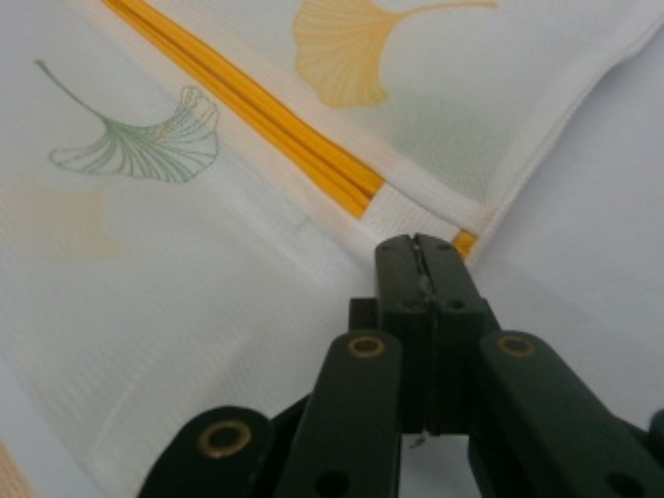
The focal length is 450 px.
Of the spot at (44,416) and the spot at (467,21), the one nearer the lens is the spot at (44,416).
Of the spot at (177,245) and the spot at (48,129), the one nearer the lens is the spot at (177,245).
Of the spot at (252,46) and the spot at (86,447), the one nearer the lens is the spot at (86,447).
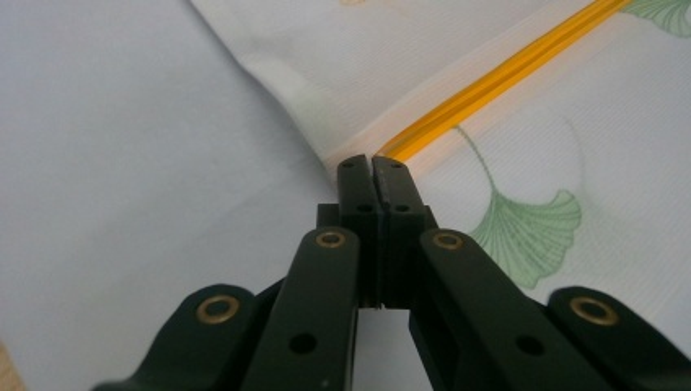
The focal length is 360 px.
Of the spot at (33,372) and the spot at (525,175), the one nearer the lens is the spot at (33,372).
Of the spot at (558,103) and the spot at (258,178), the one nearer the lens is the spot at (258,178).
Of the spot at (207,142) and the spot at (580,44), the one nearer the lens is the spot at (207,142).
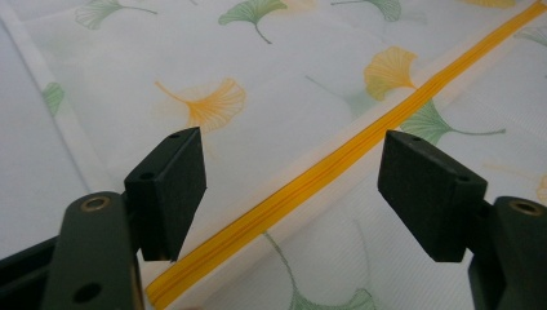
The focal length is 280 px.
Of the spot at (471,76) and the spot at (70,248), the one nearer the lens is the spot at (70,248).
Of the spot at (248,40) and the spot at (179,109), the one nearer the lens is the spot at (179,109).
